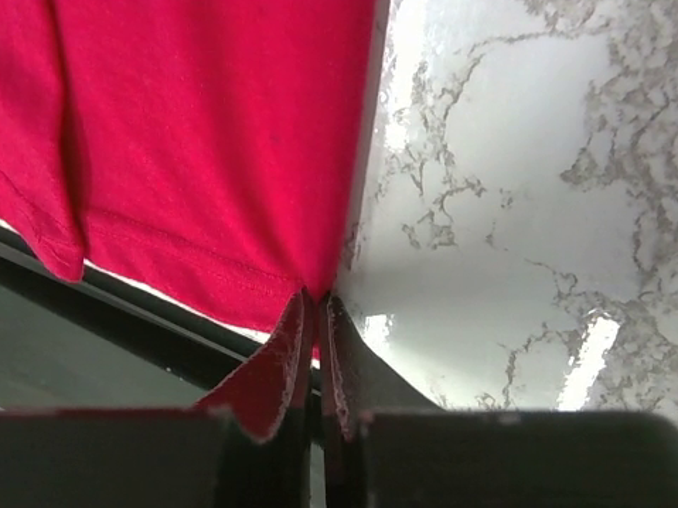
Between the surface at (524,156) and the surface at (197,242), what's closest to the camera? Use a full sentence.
The nearer to the camera, of the surface at (524,156) and the surface at (197,242), is the surface at (524,156).
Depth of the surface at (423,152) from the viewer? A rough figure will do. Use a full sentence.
The estimated depth of the surface at (423,152) from the camera is 0.11 metres.
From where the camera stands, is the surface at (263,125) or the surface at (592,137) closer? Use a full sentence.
The nearer to the camera, of the surface at (263,125) and the surface at (592,137), is the surface at (592,137).
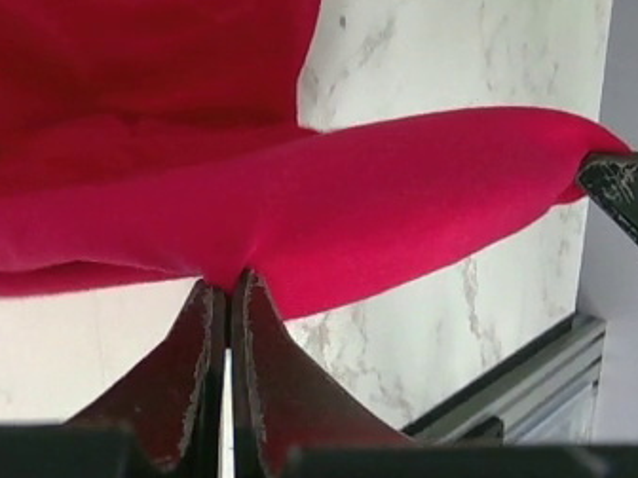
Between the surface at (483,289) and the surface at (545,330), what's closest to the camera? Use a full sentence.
The nearer to the camera, of the surface at (483,289) and the surface at (545,330), is the surface at (483,289).
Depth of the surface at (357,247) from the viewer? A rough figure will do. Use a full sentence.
The estimated depth of the surface at (357,247) from the camera is 0.16 metres.
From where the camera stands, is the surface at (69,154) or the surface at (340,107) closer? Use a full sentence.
The nearer to the camera, of the surface at (69,154) and the surface at (340,107), is the surface at (69,154).
